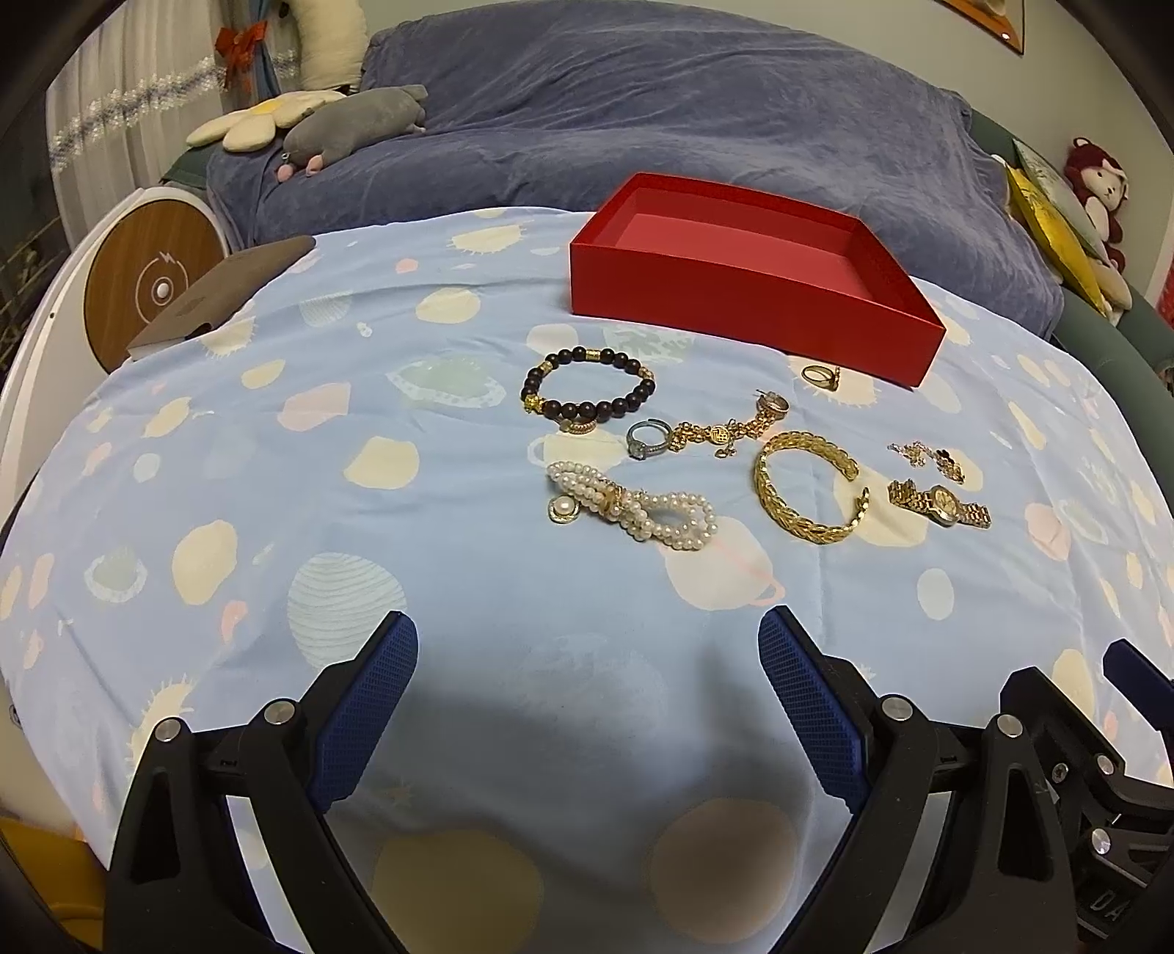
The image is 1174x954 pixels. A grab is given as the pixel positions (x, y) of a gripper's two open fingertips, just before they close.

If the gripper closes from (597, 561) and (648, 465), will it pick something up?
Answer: Yes

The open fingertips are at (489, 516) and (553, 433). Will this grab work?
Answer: No

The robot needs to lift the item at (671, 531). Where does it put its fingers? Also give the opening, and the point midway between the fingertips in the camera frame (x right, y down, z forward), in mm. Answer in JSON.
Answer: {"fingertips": [[641, 562], [671, 480]], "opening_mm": 41, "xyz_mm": [25, 9, 171]}

